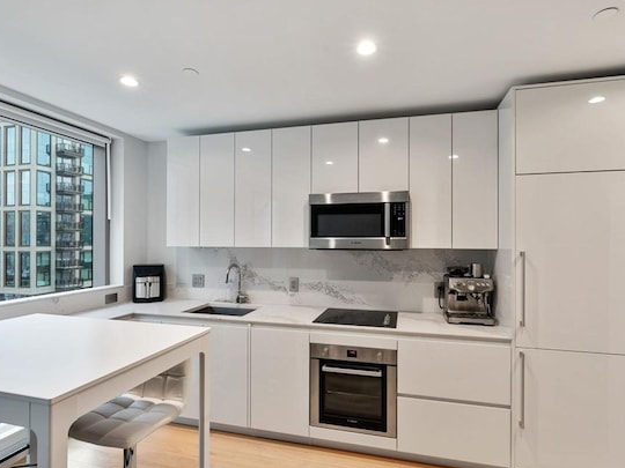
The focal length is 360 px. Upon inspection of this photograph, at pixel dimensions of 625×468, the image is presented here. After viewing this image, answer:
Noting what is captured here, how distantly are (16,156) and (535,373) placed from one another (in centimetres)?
366

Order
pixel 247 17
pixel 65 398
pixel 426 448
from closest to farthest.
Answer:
pixel 65 398, pixel 247 17, pixel 426 448

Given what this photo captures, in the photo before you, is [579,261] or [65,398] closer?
[65,398]

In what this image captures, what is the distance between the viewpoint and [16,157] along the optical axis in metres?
2.61

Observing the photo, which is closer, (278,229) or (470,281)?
(470,281)

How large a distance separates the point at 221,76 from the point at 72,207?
6.16ft

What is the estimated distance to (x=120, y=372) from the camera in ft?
4.12

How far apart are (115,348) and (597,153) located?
8.46ft

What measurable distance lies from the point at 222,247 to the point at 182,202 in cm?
53

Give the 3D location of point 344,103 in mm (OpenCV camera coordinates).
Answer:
(223, -909, 2539)

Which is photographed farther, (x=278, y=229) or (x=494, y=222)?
(x=278, y=229)

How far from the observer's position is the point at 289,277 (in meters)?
3.17

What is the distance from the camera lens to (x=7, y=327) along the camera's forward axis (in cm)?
179

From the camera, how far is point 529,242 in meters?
2.10

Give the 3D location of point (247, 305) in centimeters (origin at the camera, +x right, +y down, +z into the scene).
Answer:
(-56, 62, 316)

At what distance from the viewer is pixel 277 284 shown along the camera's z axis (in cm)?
320

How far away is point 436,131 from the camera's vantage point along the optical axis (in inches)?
98.9

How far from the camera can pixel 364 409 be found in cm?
240

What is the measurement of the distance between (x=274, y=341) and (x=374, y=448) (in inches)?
38.0

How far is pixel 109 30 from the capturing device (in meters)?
1.68

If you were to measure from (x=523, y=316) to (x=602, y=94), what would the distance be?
1300 mm

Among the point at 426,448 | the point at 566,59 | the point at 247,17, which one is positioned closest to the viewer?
the point at 247,17

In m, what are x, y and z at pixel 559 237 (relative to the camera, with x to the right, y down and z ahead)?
(1.41, 0.02, 2.05)
